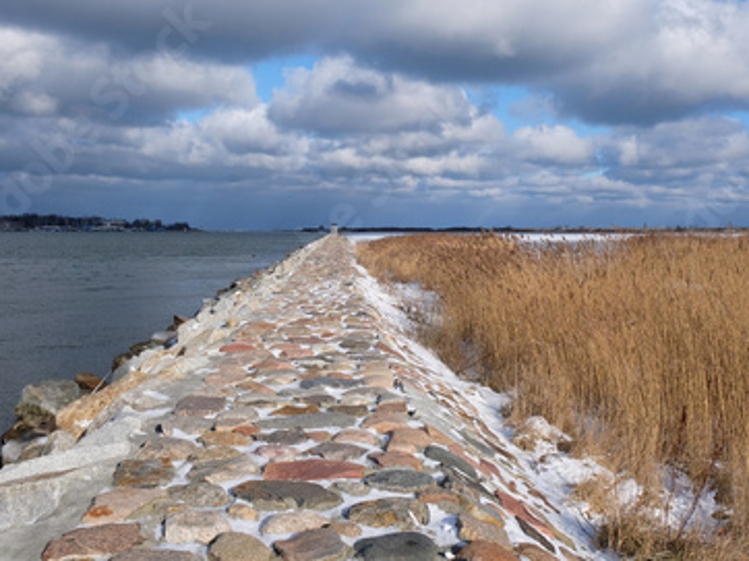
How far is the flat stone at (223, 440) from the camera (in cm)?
334.4
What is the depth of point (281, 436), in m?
3.420
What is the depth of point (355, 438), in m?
3.436
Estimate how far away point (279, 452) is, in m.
3.174
